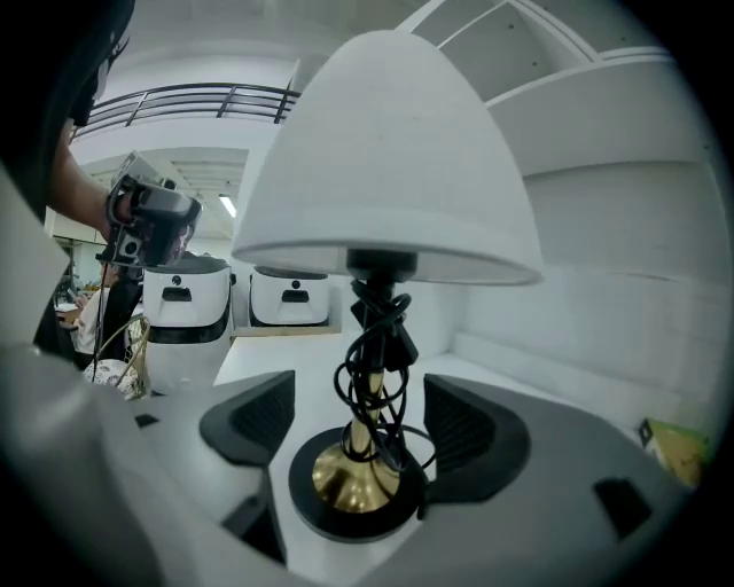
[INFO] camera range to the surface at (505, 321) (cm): 36
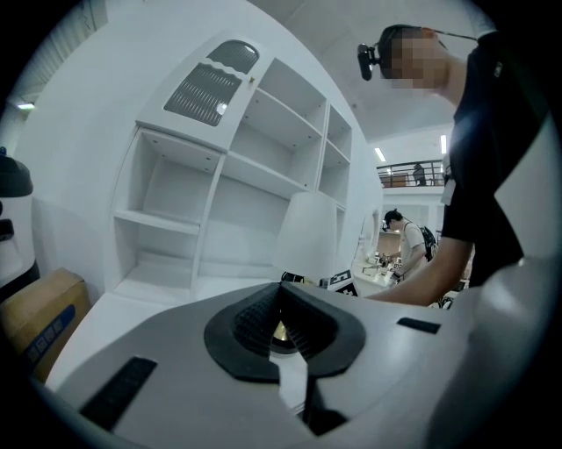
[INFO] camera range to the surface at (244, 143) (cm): 60
